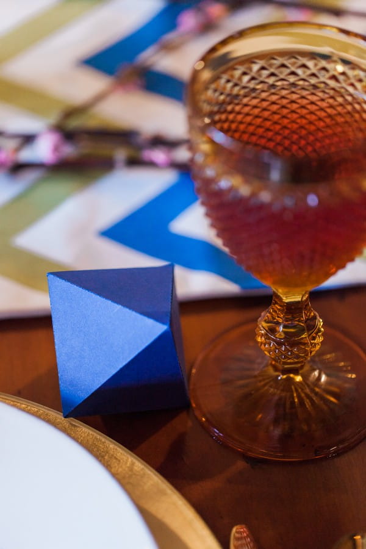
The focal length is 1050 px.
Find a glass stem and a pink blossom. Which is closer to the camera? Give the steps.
Glass stem: pixel (290, 332), depth ≈ 45.7 cm
Pink blossom: pixel (50, 147), depth ≈ 59.5 cm
Comparison: 45.7 < 59.5
Closer: glass stem
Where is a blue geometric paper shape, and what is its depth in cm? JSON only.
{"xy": [117, 340], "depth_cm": 43.5}
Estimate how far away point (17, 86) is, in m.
0.666
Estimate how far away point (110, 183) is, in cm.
58.5
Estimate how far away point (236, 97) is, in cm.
44.9
